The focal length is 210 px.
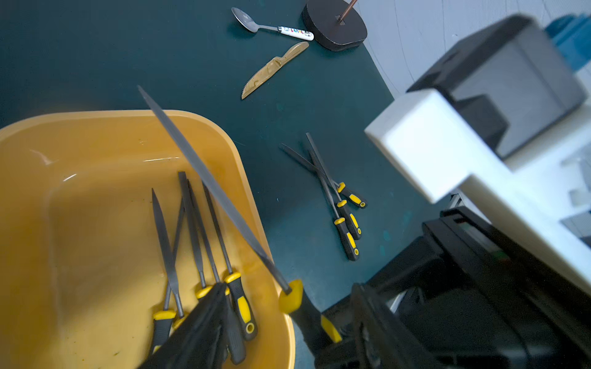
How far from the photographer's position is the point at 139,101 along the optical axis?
232mm

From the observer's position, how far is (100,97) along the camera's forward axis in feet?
0.703

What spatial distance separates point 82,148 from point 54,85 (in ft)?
0.291

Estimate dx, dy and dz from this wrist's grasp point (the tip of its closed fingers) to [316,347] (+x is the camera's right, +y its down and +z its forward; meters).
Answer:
(0.011, 0.027, 0.007)

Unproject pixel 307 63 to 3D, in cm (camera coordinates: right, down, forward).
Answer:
(2.8, -21.6, 40.8)

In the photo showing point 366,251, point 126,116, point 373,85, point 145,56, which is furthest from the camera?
point 373,85

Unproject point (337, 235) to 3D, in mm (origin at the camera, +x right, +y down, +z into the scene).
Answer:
(67, 78, 312)

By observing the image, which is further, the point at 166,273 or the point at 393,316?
the point at 166,273

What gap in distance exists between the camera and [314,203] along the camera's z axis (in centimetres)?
30.9

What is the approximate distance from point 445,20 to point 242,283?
63.5cm

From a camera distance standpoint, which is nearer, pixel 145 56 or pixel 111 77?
pixel 111 77

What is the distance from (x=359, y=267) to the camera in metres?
0.313

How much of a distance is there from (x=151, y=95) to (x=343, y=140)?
0.301m

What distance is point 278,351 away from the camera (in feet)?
0.597

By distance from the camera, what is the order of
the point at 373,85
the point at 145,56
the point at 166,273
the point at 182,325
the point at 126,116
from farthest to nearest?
the point at 373,85
the point at 145,56
the point at 166,273
the point at 126,116
the point at 182,325

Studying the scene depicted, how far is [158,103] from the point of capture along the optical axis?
24.2 cm

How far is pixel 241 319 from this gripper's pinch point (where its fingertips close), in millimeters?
143

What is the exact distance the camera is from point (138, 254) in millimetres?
187

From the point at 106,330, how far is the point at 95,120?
15.3 centimetres

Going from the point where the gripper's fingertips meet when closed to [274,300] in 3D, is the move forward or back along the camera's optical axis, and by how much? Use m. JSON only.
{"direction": "forward", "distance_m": 0.092}

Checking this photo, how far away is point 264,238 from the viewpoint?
18.7 cm

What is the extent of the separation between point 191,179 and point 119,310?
12.2cm

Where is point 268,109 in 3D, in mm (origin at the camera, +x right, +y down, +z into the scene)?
(-38, -103, 322)

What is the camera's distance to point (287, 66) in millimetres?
377

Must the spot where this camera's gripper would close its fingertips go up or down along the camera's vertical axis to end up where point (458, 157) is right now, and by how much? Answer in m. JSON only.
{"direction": "up", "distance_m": 0.056}

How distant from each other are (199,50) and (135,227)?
0.773 feet

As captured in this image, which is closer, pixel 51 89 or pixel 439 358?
pixel 439 358
